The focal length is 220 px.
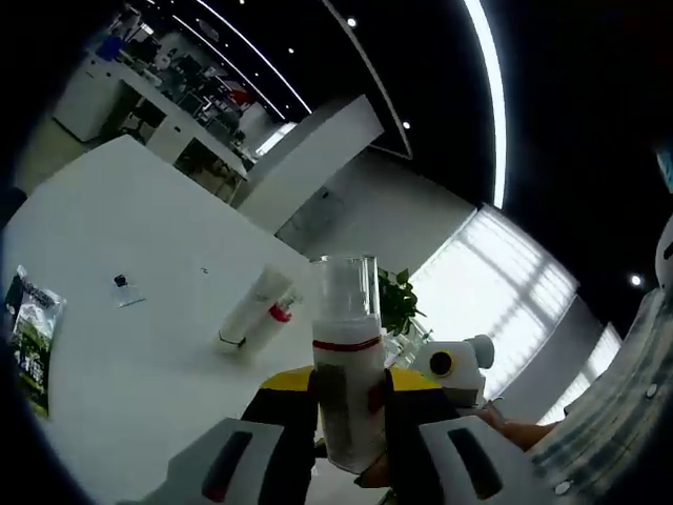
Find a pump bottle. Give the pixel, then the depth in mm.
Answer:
(348,368), 94 mm

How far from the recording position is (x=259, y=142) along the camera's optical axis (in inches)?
192.41

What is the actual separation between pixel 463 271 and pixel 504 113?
175.9 cm

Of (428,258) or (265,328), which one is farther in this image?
(428,258)

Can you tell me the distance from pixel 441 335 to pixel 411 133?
268.7cm

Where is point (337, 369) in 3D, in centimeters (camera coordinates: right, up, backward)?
(-0.4, -4.7, -9.5)

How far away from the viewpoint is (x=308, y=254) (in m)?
3.396

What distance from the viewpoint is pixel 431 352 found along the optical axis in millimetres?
188

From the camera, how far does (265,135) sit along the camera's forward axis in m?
4.932

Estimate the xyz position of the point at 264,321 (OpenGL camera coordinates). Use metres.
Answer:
(-0.132, -0.088, -0.332)

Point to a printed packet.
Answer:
[29, 339]

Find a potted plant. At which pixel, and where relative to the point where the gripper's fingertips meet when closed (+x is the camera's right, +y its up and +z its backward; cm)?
(396, 298), offset (24.2, -10.1, -91.1)

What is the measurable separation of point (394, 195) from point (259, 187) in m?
1.880

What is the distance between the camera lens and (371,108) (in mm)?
2366

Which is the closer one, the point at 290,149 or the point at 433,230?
the point at 290,149

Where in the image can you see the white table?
(126, 358)

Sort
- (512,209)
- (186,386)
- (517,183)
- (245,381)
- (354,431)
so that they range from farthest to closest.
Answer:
1. (512,209)
2. (517,183)
3. (245,381)
4. (186,386)
5. (354,431)

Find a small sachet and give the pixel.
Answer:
[124, 288]

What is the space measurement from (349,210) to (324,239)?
582 mm

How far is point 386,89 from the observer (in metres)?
2.038

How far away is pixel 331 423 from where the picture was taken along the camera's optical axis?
0.093 m

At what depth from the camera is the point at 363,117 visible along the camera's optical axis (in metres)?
2.402
